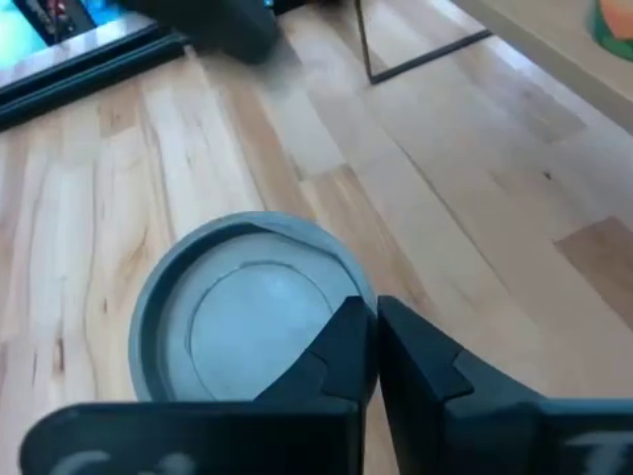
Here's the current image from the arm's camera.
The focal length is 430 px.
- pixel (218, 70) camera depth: 503 mm.
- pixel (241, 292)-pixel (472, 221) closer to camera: Pixel (241, 292).
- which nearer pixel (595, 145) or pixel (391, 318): Pixel (391, 318).
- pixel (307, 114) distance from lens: 418 mm.
